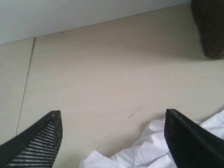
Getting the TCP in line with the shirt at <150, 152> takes 88 mm right and 230 mm down.
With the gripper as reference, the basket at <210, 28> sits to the right.
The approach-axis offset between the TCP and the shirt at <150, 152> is 210 mm.
